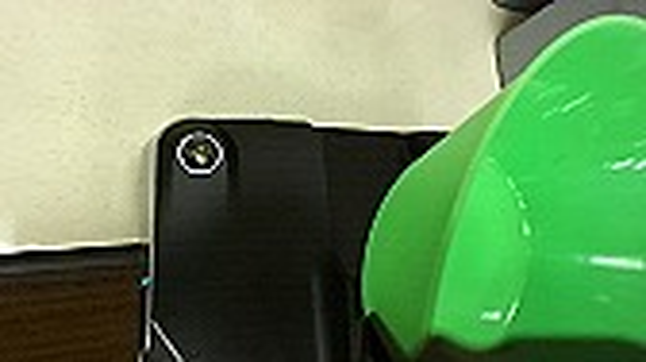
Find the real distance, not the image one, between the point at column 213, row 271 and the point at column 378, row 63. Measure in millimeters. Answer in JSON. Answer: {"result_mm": 713}
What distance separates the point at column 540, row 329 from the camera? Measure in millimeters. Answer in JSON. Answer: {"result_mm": 172}
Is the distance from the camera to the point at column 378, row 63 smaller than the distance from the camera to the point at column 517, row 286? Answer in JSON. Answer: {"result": false}
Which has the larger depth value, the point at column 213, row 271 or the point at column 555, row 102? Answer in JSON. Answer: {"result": "point at column 213, row 271"}
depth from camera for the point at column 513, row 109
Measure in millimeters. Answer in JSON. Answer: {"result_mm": 154}
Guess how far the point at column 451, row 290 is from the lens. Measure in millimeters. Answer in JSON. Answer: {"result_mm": 165}
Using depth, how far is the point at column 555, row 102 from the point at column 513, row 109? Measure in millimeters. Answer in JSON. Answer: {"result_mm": 18}
